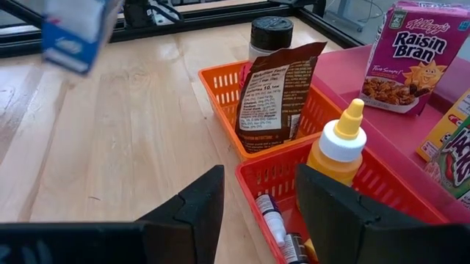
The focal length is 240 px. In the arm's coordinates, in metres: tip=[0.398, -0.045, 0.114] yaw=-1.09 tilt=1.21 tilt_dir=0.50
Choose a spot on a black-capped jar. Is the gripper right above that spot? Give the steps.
Black-capped jar: at (269, 37)
Going straight down, the gripper lands at: (257, 236)
Error right in the picture ≈ 0.024 m
Error up in the picture ≈ 0.174 m
Picture right, in the arm's axes = (cos(yaw), sin(yaw)) = (cos(-1.09), sin(-1.09)) = (0.462, -0.887)
Picture up, in the arm's axes = (-sin(yaw), cos(yaw)) = (0.887, 0.462)
Move = error right * picture right + error up * picture up = 0.024 * (0.462, -0.887) + 0.174 * (0.887, 0.462) = (0.165, 0.059) m
Target = tip + move = (0.398, -0.045) + (0.165, 0.059) = (0.563, 0.014) m
Distance to move = sqrt(0.165^2 + 0.059^2) = 0.175 m
Lined up (within 0.02 m)? 0.175 >= 0.02, so no
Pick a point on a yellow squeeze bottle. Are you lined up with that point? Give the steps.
Yellow squeeze bottle: at (336, 150)
Going straight down, the gripper lands at: (257, 236)
Error right in the picture ≈ 0.052 m
Error up in the picture ≈ 0.035 m
Picture right, in the arm's axes = (cos(yaw), sin(yaw)) = (cos(-1.09), sin(-1.09)) = (0.462, -0.887)
Picture up, in the arm's axes = (-sin(yaw), cos(yaw)) = (0.887, 0.462)
Move = error right * picture right + error up * picture up = 0.052 * (0.462, -0.887) + 0.035 * (0.887, 0.462) = (0.055, -0.030) m
Target = tip + move = (0.398, -0.045) + (0.055, -0.030) = (0.453, -0.075) m
Distance to move = sqrt(0.055^2 + (-0.030)^2) = 0.063 m
Lined up (within 0.02 m)? 0.063 >= 0.02, so no
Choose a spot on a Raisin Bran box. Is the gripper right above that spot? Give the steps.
Raisin Bran box: at (406, 51)
Going straight down, the gripper lands at: (257, 236)
Error right in the picture ≈ 0.178 m
Error up in the picture ≈ 0.186 m
Picture right, in the arm's axes = (cos(yaw), sin(yaw)) = (cos(-1.09), sin(-1.09)) = (0.462, -0.887)
Picture up, in the arm's axes = (-sin(yaw), cos(yaw)) = (0.887, 0.462)
Move = error right * picture right + error up * picture up = 0.178 * (0.462, -0.887) + 0.186 * (0.887, 0.462) = (0.247, -0.072) m
Target = tip + move = (0.398, -0.045) + (0.247, -0.072) = (0.645, -0.117) m
Distance to move = sqrt(0.247^2 + (-0.072)^2) = 0.257 m
Lined up (within 0.02 m)? 0.257 >= 0.02, so no
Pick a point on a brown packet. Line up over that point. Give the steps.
Brown packet: at (280, 88)
Going straight down, the gripper lands at: (257, 236)
Error right in the picture ≈ 0.027 m
Error up in the picture ≈ 0.111 m
Picture right, in the arm's axes = (cos(yaw), sin(yaw)) = (cos(-1.09), sin(-1.09)) = (0.462, -0.887)
Picture up, in the arm's axes = (-sin(yaw), cos(yaw)) = (0.887, 0.462)
Move = error right * picture right + error up * picture up = 0.027 * (0.462, -0.887) + 0.111 * (0.887, 0.462) = (0.111, 0.027) m
Target = tip + move = (0.398, -0.045) + (0.111, 0.027) = (0.509, -0.018) m
Distance to move = sqrt(0.111^2 + 0.027^2) = 0.114 m
Lined up before moving (within 0.02 m)? 0.114 >= 0.02, so no
